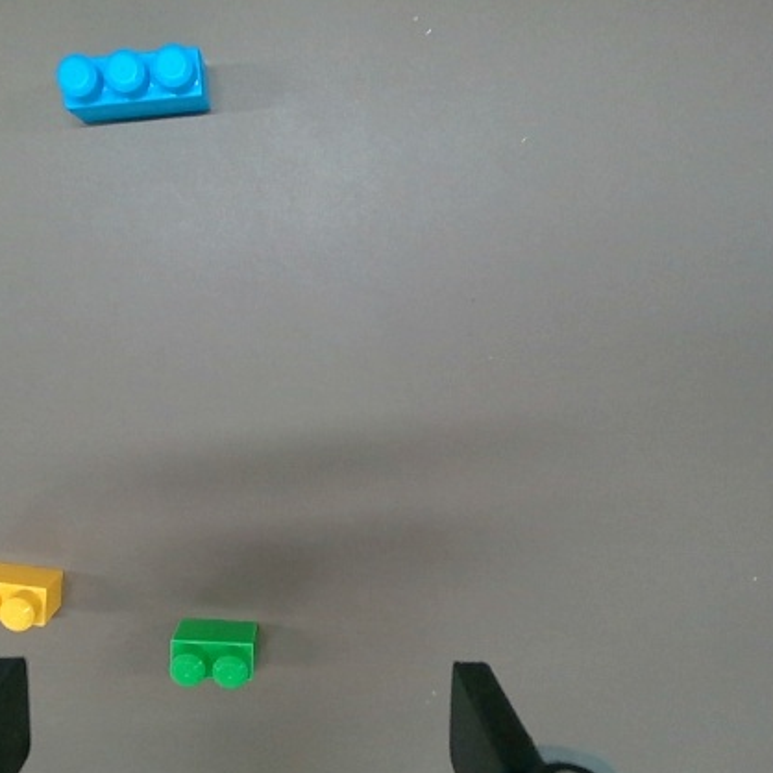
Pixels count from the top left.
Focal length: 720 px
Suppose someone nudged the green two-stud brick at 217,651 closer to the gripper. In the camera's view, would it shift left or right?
right
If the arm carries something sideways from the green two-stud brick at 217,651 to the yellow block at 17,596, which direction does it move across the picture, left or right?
left
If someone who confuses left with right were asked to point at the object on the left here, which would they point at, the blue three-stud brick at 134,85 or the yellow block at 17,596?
the blue three-stud brick
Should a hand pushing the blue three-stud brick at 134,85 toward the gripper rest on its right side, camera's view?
no
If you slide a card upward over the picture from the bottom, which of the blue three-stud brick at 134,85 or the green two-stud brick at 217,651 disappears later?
the blue three-stud brick
